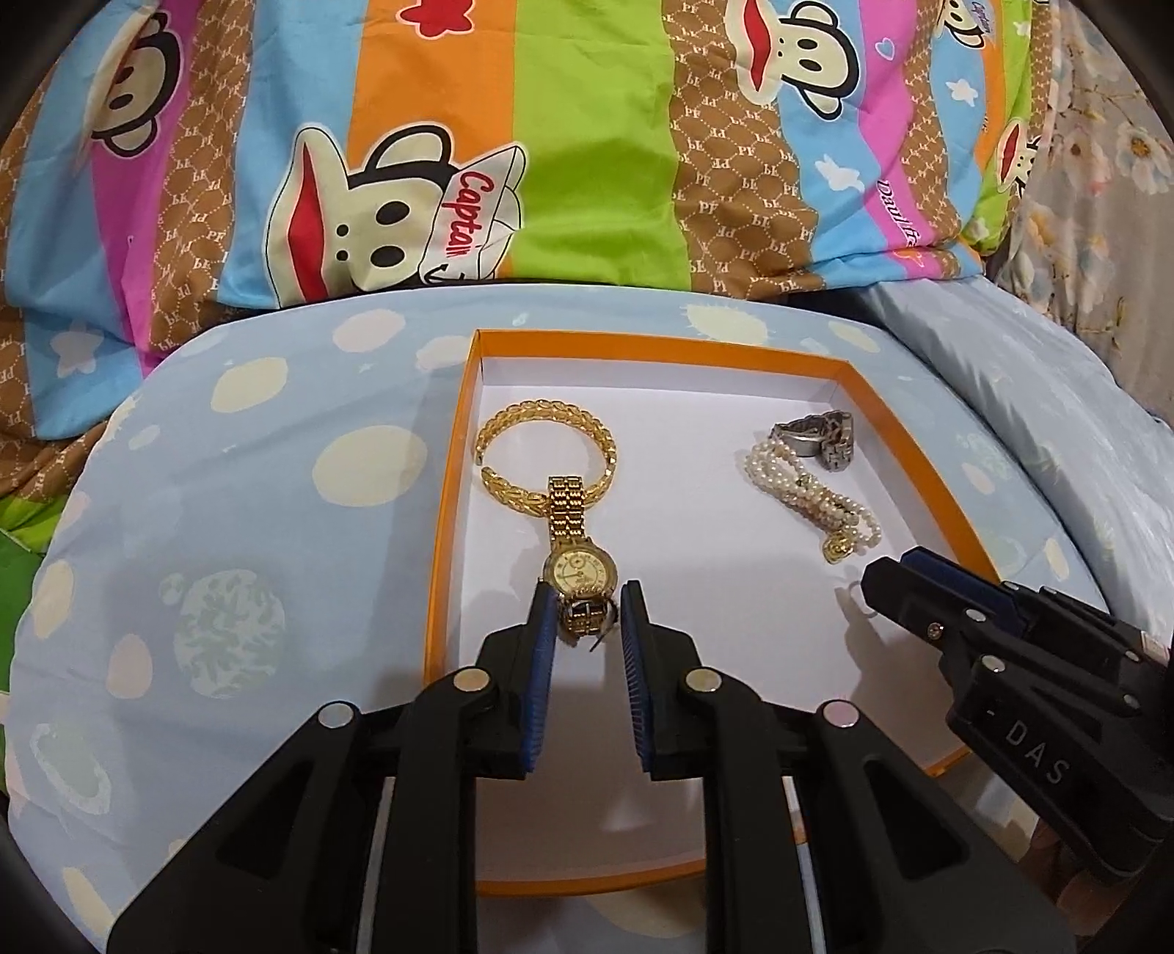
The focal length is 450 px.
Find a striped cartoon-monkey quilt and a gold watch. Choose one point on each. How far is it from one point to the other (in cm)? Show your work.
Striped cartoon-monkey quilt: pixel (588, 147), depth ≈ 29.8 cm
Gold watch: pixel (577, 547), depth ≈ 14.3 cm
Offset in the image plane ≈ 29.1 cm
Depth offset = 29.8 - 14.3 = 15.5 cm
Distance = sqrt(offset in the image plane^2 + depth offset^2) = sqrt(29.1^2 + 15.5^2) = 33.0 cm
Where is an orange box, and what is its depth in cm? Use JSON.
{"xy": [448, 516], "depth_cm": 13.0}
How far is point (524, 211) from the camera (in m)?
0.324
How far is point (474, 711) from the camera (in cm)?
7.1
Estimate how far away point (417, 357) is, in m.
0.227
